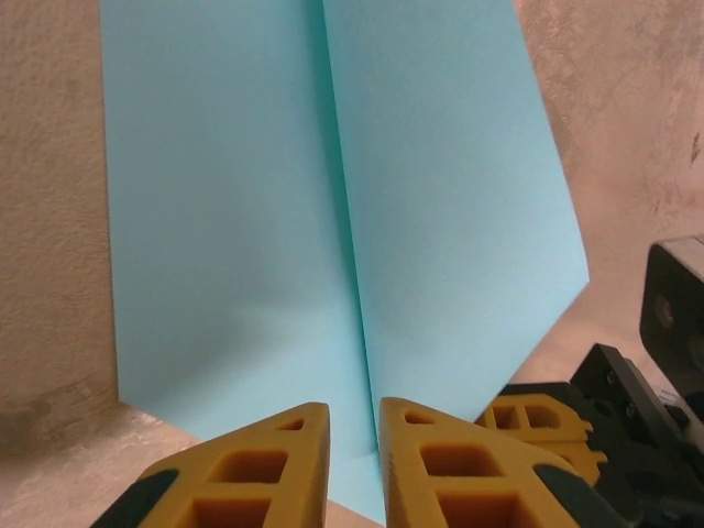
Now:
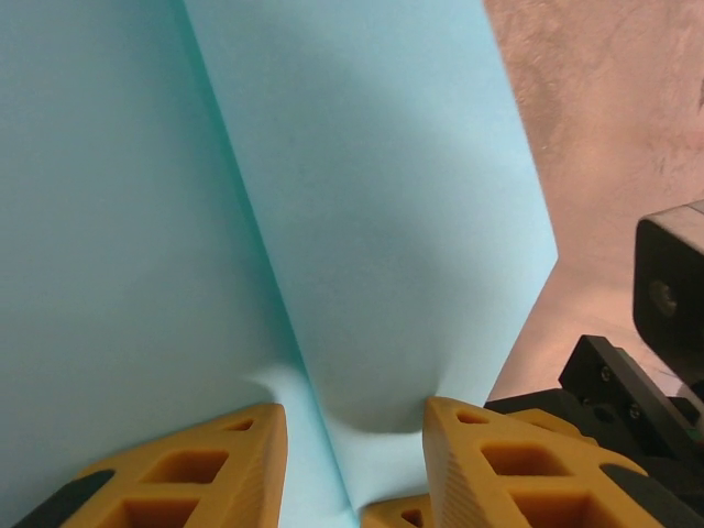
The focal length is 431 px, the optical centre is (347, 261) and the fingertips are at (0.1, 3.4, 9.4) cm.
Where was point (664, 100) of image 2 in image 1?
[659, 149]
